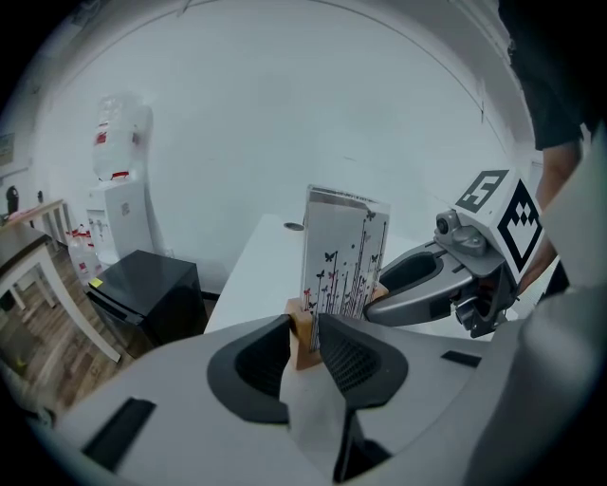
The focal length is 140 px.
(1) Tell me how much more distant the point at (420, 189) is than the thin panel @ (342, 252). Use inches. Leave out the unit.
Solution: 25.5
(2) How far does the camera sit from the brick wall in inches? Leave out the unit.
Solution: not visible
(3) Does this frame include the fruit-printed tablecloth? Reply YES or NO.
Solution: NO
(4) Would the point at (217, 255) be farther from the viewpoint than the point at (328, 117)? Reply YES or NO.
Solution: YES
